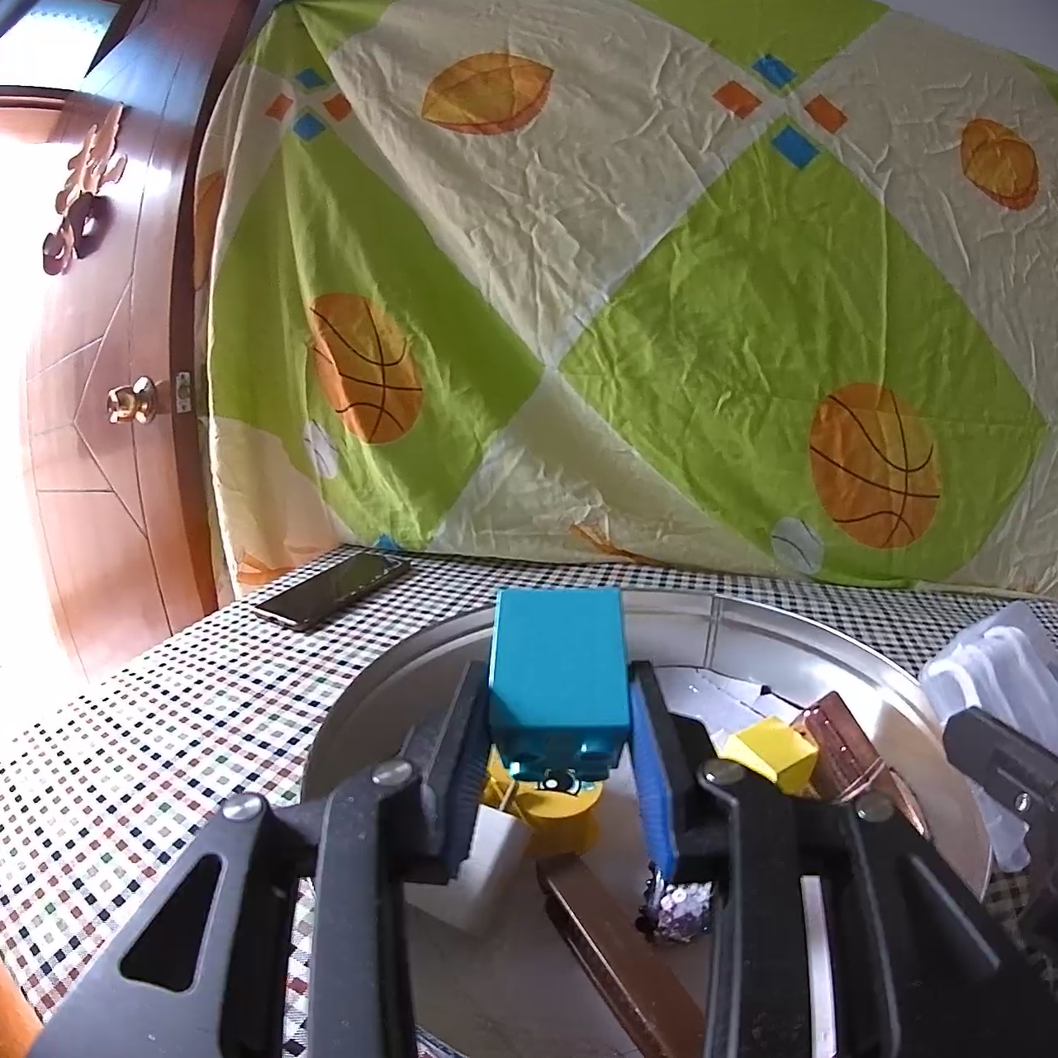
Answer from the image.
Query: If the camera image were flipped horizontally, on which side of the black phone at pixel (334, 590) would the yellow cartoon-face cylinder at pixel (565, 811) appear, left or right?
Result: Left
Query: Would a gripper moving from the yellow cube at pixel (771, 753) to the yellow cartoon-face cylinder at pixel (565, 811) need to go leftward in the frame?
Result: Yes
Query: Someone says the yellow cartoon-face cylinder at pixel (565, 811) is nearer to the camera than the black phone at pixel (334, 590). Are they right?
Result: Yes
